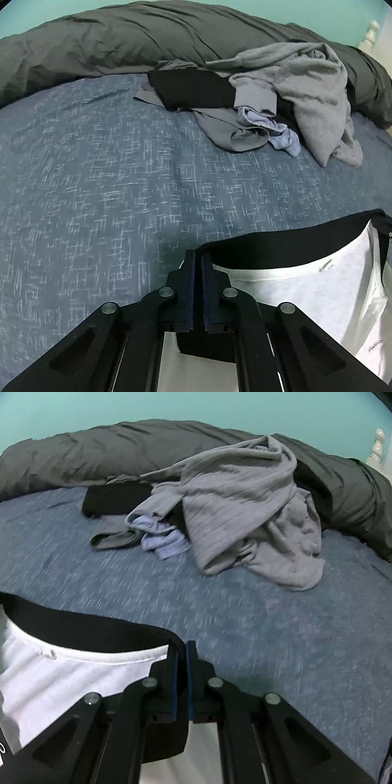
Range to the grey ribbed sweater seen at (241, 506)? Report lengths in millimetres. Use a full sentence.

The grey ribbed sweater seen at (241, 506) appears at a camera distance of 245 millimeters.

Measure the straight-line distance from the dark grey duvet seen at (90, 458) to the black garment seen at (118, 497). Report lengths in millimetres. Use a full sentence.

The straight-line distance between the dark grey duvet seen at (90, 458) and the black garment seen at (118, 497) is 211 millimeters.

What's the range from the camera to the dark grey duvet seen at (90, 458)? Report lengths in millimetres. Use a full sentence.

The z-distance from the camera to the dark grey duvet seen at (90, 458) is 357 millimeters.

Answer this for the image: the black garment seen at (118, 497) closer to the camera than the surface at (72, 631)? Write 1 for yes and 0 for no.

0

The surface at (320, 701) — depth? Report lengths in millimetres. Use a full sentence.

Judging by eye, the surface at (320, 701) is 151 millimeters from the camera.

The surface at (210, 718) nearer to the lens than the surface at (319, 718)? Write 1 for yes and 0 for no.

1

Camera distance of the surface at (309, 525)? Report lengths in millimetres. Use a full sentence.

The surface at (309, 525) has a depth from the camera of 308 millimeters.

